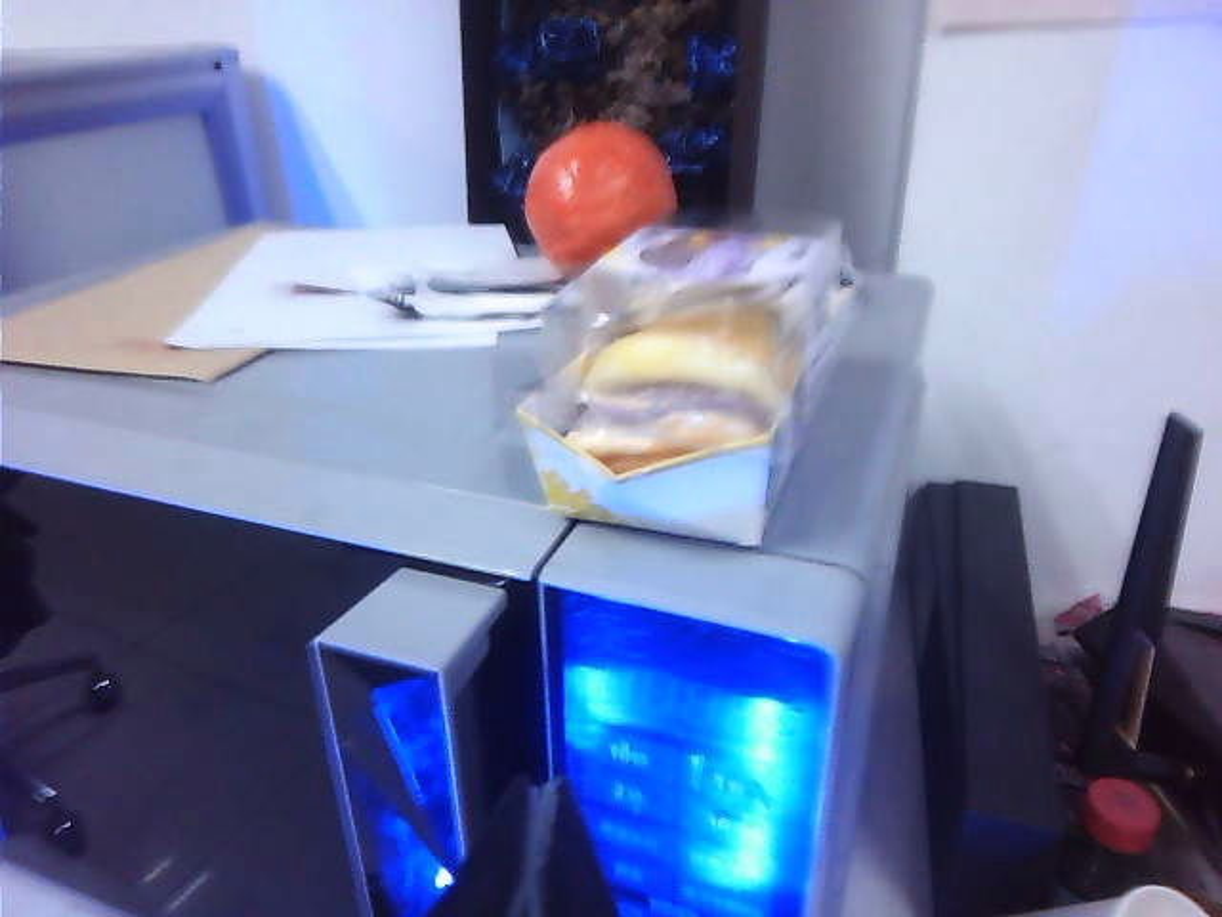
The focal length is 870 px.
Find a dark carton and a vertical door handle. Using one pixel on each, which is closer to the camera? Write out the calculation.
Dark carton: at (611, 94), depth ≈ 65.3 cm
Vertical door handle: at (411, 736), depth ≈ 21.3 cm
Compare the depths: 21.3 < 65.3
Closer to the camera: vertical door handle
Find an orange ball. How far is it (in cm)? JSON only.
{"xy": [602, 190], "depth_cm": 42.0}
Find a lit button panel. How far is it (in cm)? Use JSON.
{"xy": [692, 786], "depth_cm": 23.4}
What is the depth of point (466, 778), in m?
0.22
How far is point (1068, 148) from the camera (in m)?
0.54
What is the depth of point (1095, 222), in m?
0.55
